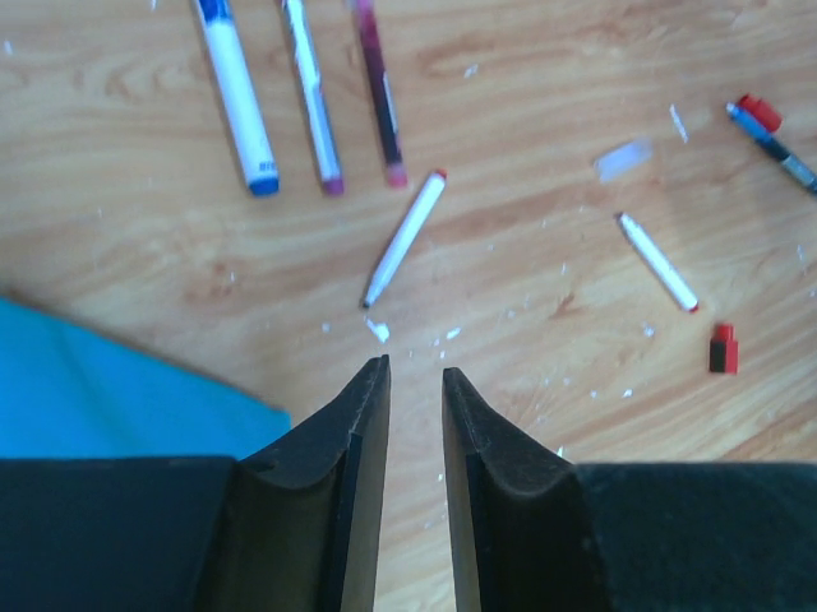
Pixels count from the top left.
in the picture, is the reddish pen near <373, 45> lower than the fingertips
No.

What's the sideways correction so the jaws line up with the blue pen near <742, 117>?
226 millimeters to the right.

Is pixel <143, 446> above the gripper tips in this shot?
No.

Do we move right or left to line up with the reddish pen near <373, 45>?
Left.

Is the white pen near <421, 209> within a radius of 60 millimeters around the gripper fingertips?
No.

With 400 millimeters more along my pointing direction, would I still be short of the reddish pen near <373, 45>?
No.

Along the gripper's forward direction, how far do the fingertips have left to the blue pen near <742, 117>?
252 millimeters.

